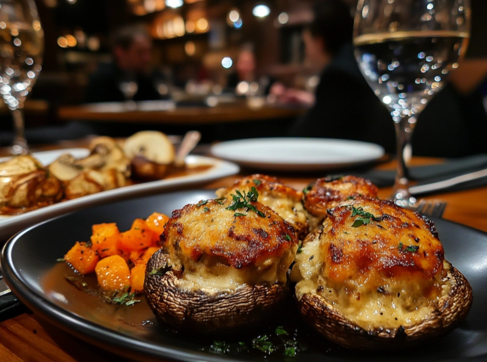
Measured point to point, the white plate in background near <297, 153> and the chopped parsley garnish near <245, 202> are 401 millimeters apart.
The fork appears at a camera distance of 461 millimeters.
Relative to the camera, the chopped parsley garnish near <245, 202> sits at a depth of 345 millimeters.
